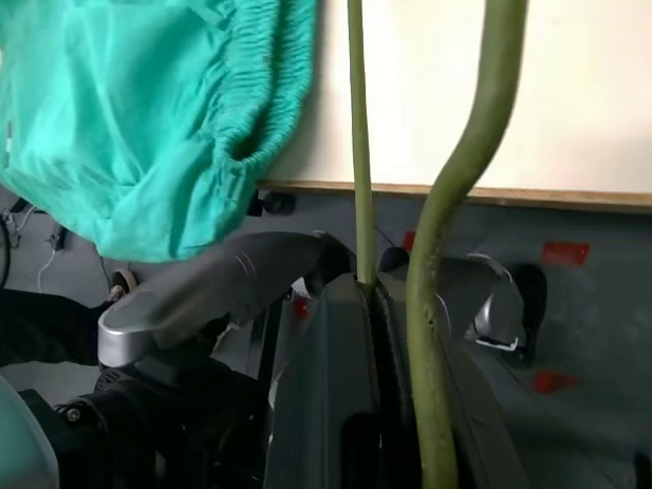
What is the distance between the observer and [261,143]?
0.156m

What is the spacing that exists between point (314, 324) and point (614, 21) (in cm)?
11.2

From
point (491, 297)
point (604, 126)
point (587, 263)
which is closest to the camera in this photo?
point (604, 126)

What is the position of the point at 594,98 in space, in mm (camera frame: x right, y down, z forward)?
(72, -39, 112)

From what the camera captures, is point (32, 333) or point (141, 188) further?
point (32, 333)

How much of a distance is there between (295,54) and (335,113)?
0.093ft

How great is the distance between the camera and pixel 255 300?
512mm

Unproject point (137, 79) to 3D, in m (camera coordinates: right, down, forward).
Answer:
(-0.087, -0.076, 0.192)

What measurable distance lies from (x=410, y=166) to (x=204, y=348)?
37.9 centimetres

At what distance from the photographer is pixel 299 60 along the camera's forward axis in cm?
15.9

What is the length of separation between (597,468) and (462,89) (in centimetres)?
83.0

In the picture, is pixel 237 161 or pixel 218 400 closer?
pixel 237 161

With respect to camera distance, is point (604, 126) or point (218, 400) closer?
point (604, 126)

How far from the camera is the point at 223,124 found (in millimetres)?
160

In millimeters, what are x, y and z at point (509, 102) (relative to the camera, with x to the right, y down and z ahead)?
(24, -18, 54)

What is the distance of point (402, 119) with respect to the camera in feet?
0.465

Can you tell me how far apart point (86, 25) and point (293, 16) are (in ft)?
0.362

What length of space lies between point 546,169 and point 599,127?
16 mm

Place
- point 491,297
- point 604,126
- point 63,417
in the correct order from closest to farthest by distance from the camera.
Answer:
1. point 604,126
2. point 63,417
3. point 491,297

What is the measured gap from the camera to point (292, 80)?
0.159 m

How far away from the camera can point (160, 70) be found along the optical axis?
0.189 meters

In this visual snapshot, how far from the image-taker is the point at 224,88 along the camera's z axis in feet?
0.552

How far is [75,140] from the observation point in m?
0.237
